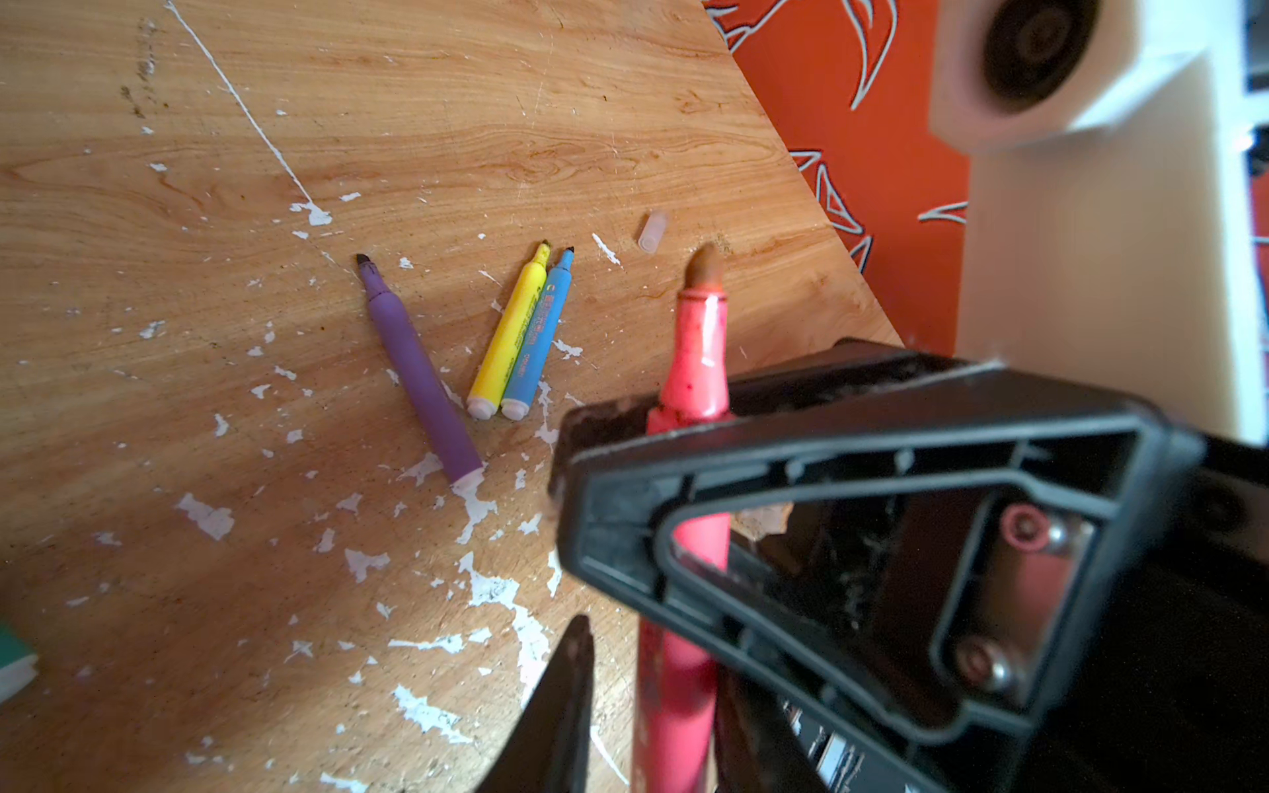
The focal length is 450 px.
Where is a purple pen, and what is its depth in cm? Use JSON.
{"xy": [443, 422], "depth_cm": 21.3}
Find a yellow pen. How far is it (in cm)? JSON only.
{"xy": [509, 337], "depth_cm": 24.7}
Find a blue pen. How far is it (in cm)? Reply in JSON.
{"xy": [522, 386], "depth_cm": 24.0}
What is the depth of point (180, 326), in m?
0.182
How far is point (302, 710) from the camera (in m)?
0.162
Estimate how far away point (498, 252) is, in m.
0.280
